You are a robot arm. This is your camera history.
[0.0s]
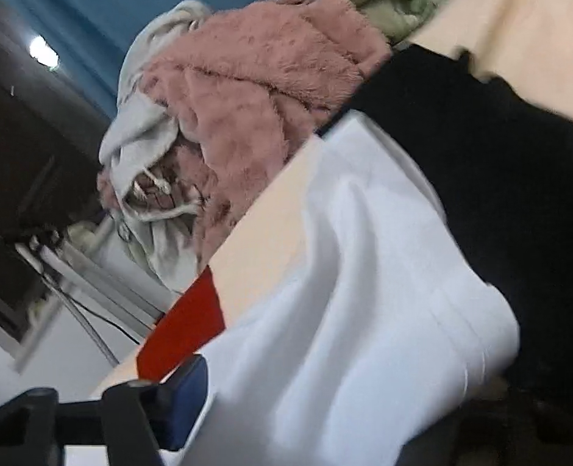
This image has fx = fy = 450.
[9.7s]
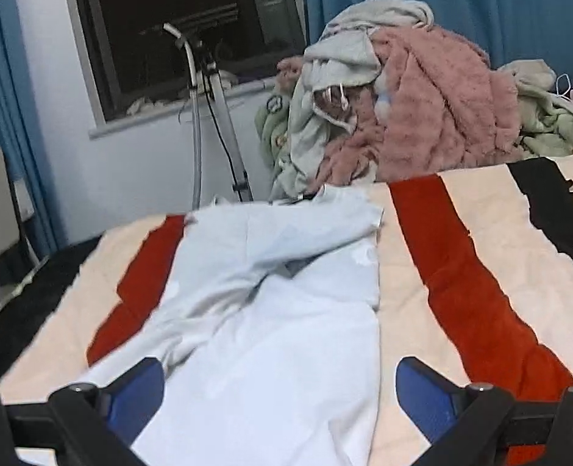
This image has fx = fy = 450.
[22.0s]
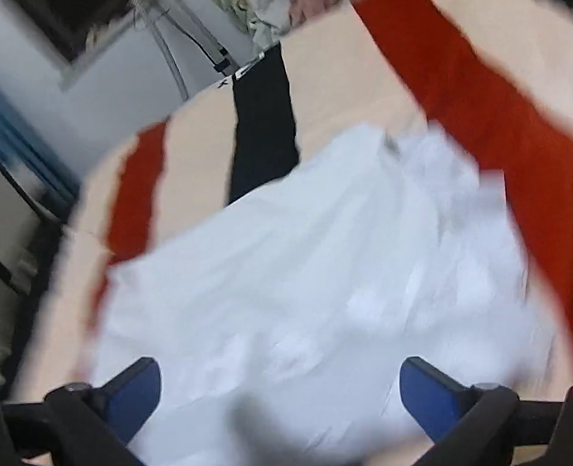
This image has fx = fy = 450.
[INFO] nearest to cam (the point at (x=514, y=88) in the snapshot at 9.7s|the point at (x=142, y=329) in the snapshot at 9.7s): point at (x=142, y=329) in the snapshot at 9.7s
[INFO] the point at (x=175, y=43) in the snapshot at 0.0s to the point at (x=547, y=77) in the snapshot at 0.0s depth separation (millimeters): 719
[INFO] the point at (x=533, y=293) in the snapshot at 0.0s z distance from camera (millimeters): 105
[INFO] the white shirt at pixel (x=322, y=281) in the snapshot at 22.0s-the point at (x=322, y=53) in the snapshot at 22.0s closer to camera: white shirt at pixel (x=322, y=281) in the snapshot at 22.0s
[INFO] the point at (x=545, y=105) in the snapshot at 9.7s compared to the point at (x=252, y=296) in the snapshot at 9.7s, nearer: point at (x=252, y=296) in the snapshot at 9.7s
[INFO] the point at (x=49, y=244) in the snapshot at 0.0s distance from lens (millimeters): 1119
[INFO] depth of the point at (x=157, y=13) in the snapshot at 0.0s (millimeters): 1249
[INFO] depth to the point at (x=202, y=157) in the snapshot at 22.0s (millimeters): 512
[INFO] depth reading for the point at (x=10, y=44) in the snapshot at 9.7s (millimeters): 1604
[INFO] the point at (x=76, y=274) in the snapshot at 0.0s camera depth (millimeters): 1107
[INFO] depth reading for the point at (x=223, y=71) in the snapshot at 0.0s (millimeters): 806
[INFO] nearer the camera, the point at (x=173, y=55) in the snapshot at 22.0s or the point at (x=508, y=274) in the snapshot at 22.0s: point at (x=508, y=274) in the snapshot at 22.0s
